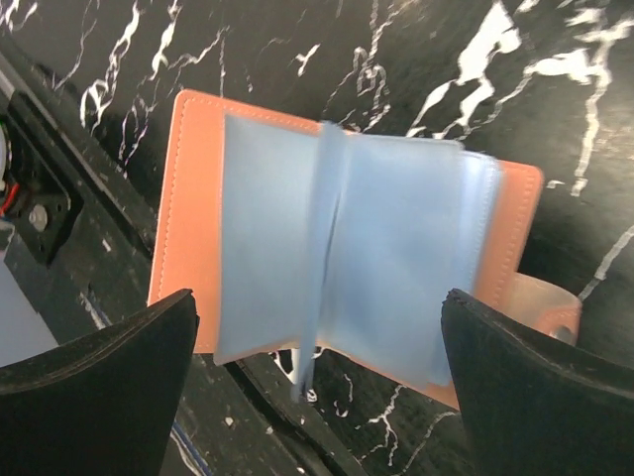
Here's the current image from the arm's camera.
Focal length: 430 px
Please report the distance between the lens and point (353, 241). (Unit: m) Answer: Approx. 0.174 m.
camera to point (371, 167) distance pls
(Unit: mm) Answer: Approx. 166 mm.
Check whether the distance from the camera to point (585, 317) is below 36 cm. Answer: Yes.
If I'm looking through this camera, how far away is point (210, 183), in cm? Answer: Approx. 16.2 cm.
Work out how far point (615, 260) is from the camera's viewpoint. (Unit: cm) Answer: Approx. 15.3 cm.
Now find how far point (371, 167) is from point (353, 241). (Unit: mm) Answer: Approx. 31 mm.
